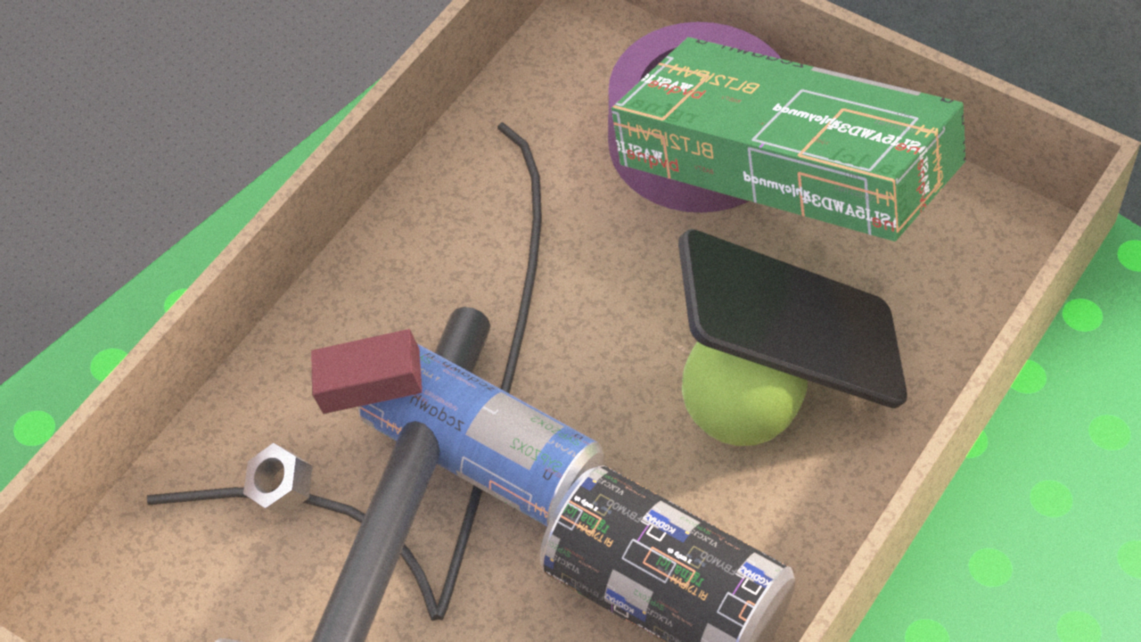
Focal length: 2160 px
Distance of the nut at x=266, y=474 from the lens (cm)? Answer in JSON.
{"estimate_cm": 119.7}
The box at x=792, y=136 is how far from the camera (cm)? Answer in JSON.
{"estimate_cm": 119.4}
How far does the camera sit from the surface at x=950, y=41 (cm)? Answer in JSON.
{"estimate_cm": 172.3}
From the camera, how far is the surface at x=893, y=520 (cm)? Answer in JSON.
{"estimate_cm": 110.9}
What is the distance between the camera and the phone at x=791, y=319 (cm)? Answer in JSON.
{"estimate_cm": 118.1}
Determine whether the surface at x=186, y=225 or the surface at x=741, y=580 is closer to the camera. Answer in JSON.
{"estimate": "surface at x=741, y=580"}
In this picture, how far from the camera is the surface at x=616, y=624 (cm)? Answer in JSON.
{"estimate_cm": 115.7}
